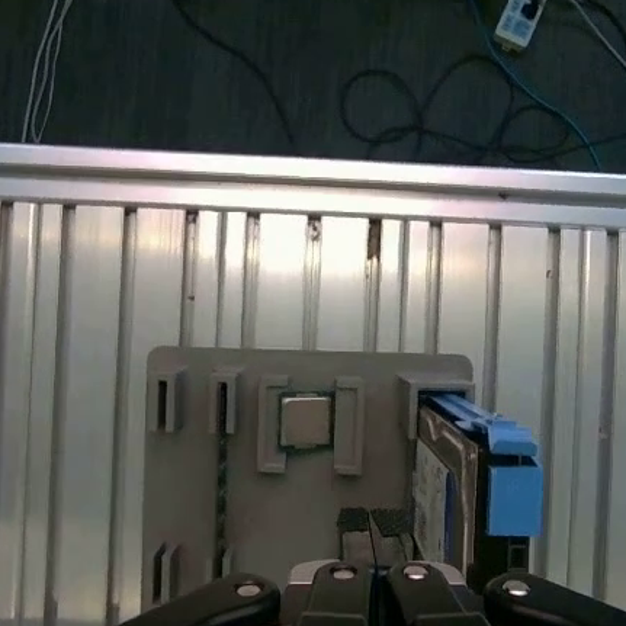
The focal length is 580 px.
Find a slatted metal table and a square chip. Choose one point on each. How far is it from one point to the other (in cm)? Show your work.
Slatted metal table: at (16, 394), depth ≈ 36.9 cm
Square chip: at (304, 420), depth ≈ 35.7 cm
Difference in the image plane ≈ 18.7 cm
Depth difference = 36.9 - 35.7 = 1.2 cm
Straight-line distance = √(difference in the image plane² + depth difference²) = √(18.7² + 1.2²) = 18.7 cm
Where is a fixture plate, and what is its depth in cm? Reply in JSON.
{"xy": [204, 494], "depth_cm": 36.3}
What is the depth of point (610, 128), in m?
1.238
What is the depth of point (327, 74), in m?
1.216
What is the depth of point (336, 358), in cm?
36.8
